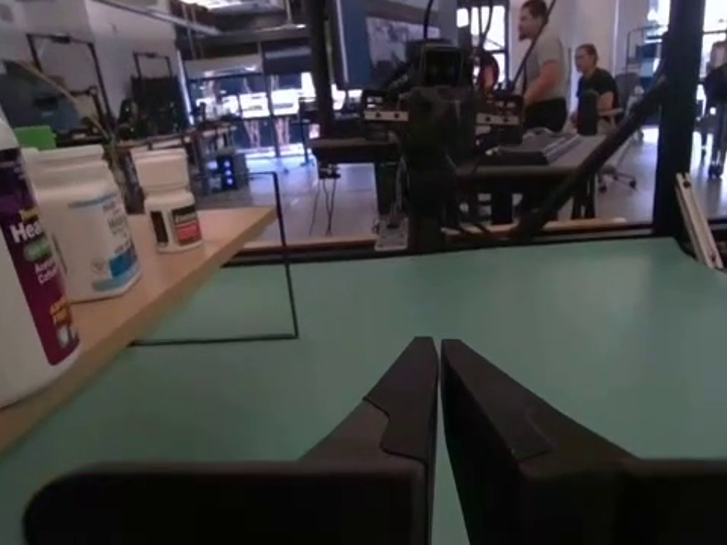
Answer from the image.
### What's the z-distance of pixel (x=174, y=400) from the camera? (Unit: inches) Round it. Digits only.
18

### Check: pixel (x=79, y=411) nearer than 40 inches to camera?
yes

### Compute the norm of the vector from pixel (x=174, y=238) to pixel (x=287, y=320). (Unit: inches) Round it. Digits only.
10

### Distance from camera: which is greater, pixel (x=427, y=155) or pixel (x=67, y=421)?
pixel (x=427, y=155)

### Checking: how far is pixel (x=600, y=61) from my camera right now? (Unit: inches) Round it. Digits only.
153

